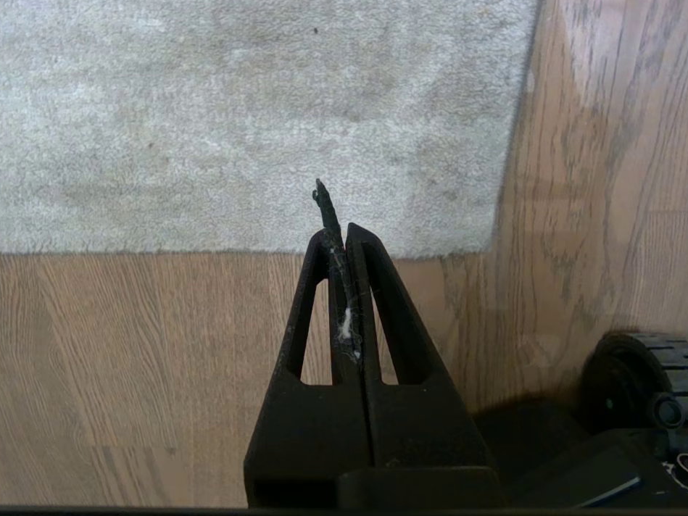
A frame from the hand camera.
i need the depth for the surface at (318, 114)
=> ~42.0 cm
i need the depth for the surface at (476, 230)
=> ~46.9 cm
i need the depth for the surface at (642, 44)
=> ~42.3 cm
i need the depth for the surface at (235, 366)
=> ~53.8 cm
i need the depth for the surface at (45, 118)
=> ~40.9 cm
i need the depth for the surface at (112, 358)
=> ~52.7 cm
